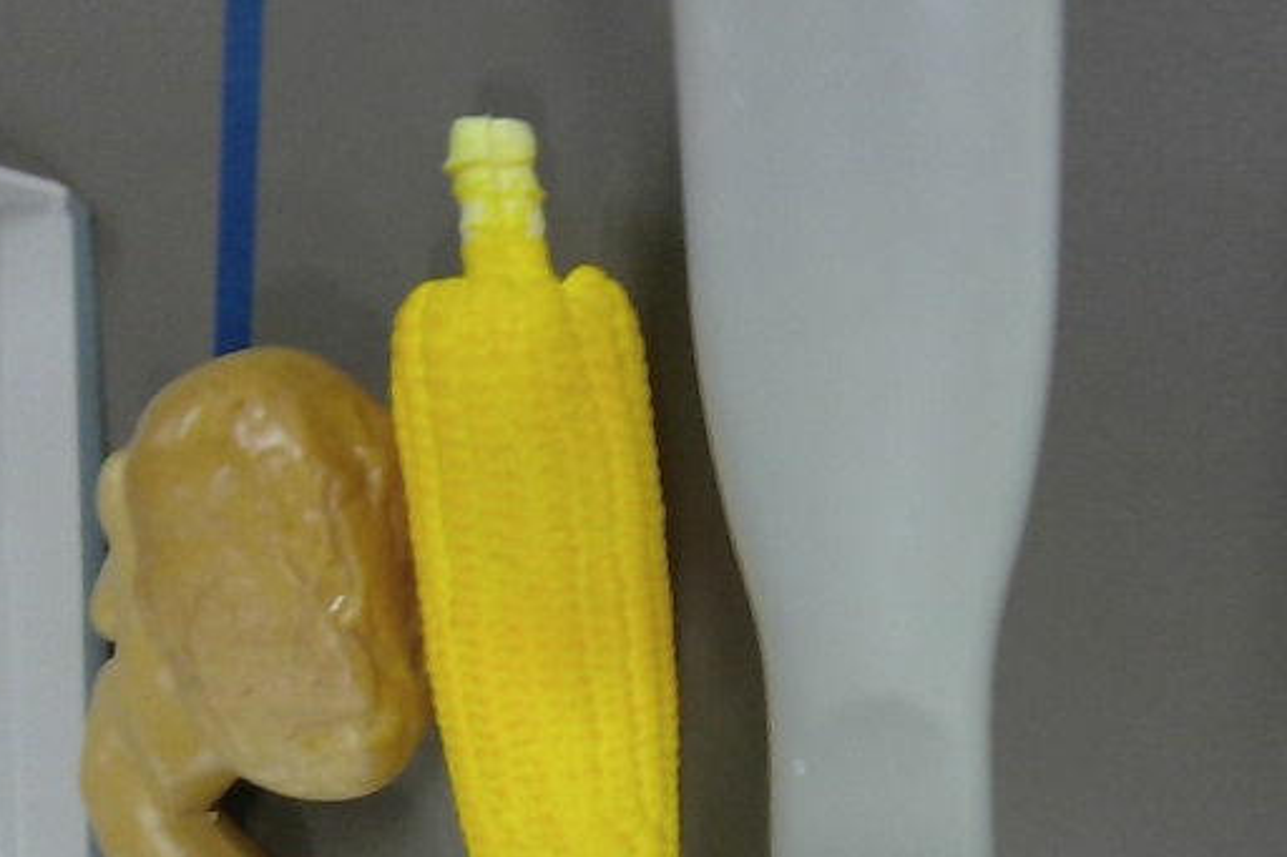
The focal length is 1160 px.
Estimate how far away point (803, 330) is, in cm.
14.3
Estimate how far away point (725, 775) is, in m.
0.266
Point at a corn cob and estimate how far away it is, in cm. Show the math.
Position in the image: (516, 368)
Opposite edges: (427, 633), (669, 603)
Size in the image = √((669 - 427)² + (633 - 603)²) = 244 px
Physical size ≈ 4.7 cm
Distance = focal length · physical size / size in the image = 1160 · 4.7 / 244 = 22.3 cm
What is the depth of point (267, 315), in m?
0.279
